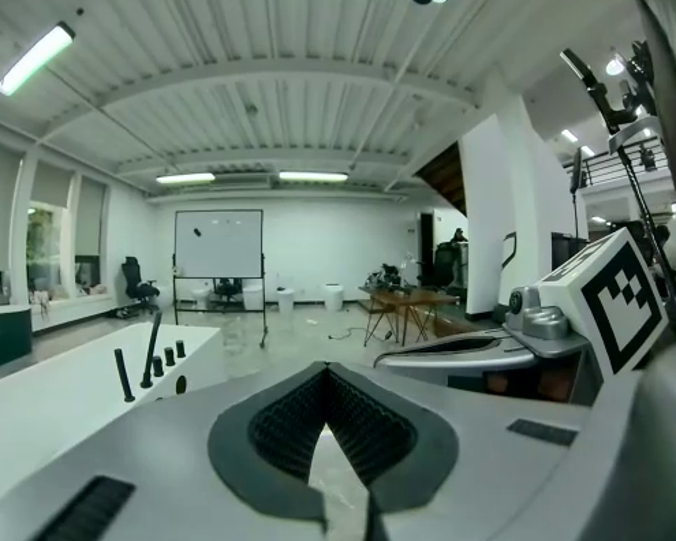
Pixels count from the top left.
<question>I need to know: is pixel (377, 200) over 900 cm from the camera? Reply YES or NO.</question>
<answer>NO</answer>
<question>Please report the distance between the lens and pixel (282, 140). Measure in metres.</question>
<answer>roughly 2.681 m</answer>
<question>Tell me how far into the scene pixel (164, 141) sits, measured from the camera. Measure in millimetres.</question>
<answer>roughly 2164 mm</answer>
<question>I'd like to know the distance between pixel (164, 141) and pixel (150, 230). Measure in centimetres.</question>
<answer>roughly 259.7 cm</answer>
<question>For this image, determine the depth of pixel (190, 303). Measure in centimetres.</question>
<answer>roughly 390.5 cm</answer>
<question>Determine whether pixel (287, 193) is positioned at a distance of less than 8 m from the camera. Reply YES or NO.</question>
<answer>YES</answer>
